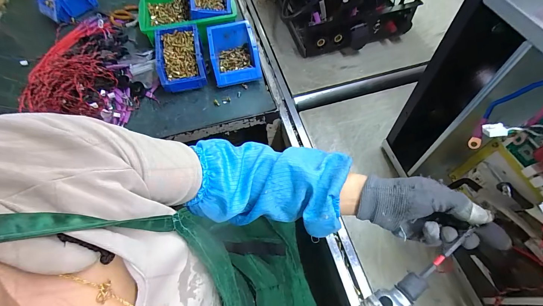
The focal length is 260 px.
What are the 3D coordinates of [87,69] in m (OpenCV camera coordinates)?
(-0.426, -0.193, 0.595)

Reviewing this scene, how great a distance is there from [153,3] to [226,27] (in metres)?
0.253

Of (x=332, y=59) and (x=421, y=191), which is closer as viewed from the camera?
(x=421, y=191)

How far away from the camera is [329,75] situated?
2.156 ft

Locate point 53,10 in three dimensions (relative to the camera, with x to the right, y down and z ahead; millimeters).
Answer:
(-642, -420, 755)

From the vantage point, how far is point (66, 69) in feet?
1.900

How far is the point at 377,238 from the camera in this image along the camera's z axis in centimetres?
44.9

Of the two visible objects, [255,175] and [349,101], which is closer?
[255,175]

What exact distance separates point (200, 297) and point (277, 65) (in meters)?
0.595

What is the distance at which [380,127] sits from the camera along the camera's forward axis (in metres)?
0.565

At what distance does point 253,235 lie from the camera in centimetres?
53.3

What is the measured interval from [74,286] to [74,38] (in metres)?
0.809

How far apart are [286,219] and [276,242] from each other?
22.3 cm

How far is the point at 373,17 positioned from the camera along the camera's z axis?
627mm

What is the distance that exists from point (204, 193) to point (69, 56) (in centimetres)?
62.1

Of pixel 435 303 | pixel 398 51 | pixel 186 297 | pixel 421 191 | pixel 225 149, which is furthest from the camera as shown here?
pixel 398 51

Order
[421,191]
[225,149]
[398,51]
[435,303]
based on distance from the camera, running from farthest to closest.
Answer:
[398,51] > [435,303] > [225,149] > [421,191]

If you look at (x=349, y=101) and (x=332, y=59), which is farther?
(x=332, y=59)

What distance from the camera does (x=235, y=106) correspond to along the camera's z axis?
598 millimetres

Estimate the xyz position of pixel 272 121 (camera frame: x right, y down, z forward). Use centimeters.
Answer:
(0.2, -7.3, 60.1)

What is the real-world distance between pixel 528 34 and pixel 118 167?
38.1 cm

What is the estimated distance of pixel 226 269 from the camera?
288 mm

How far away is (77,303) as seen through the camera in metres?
0.168
